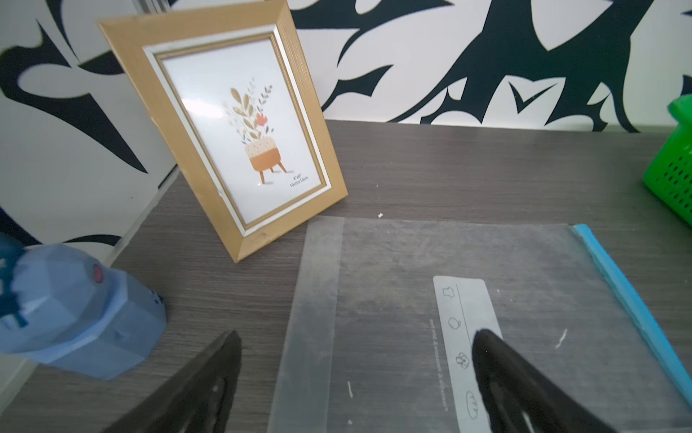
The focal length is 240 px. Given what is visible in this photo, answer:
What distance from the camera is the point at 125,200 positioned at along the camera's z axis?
1.098ft

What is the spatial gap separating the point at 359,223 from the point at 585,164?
368mm

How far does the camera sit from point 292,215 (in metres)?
0.263

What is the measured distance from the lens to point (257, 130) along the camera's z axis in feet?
0.770

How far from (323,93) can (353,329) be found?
367 millimetres

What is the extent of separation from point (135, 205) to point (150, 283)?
19.2 centimetres

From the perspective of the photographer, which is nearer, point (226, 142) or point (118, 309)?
point (118, 309)

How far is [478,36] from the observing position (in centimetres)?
37.5

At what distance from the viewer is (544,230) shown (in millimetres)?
275

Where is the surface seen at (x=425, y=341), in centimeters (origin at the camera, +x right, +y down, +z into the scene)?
(5.9, 10.0, 19.6)

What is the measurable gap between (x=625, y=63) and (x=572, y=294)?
0.429 metres

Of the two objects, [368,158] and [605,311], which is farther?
[368,158]

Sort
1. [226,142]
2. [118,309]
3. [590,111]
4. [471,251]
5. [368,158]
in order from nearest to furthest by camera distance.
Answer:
[118,309] → [226,142] → [471,251] → [368,158] → [590,111]

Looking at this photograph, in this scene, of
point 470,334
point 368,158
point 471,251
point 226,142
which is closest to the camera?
point 470,334

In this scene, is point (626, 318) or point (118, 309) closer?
point (118, 309)

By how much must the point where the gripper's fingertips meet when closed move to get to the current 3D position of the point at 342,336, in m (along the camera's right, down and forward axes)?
(-0.008, 0.044, 0.097)

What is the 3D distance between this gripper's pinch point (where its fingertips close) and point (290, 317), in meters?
0.122

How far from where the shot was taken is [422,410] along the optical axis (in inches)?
6.54

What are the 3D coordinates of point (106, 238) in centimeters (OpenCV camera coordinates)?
(-31.7, 3.6, 31.1)

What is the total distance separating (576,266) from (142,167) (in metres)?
0.557

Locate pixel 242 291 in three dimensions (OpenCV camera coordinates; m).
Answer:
(-0.098, 0.069, 0.217)

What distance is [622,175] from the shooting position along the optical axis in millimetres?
354

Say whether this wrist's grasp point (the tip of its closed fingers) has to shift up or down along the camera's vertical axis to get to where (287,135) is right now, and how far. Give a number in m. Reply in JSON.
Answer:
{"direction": "up", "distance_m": 0.121}

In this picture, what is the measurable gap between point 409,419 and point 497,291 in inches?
5.18

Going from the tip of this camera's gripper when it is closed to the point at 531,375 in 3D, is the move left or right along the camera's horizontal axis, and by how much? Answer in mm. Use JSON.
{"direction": "right", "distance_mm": 52}

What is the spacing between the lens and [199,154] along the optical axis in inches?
8.19

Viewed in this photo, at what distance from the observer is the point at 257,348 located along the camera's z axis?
187 mm
